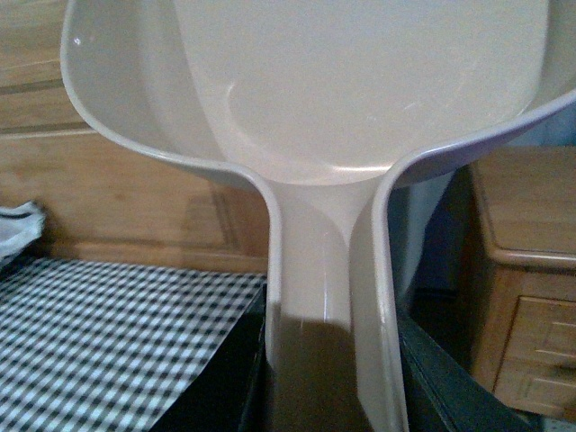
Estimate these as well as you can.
(1) How far from the camera would you say the pinkish-beige dustpan at pixel x=360, y=91 is? Reply in plain English.
Solution: Close to 174 millimeters.
(2) Looking at this photo, what's the depth of the spot at x=140, y=386? Reply in plain English.
Solution: The depth is 447 millimeters.
(3) Where along the depth axis is the spot at x=283, y=403, counting from the camera? Reply in plain English.
Solution: That's 74 millimeters.
(4) How far does the checked bedcover at pixel x=108, y=333 lie from the point of view of this shot? Reply in plain English.
Solution: 534 millimeters or so.
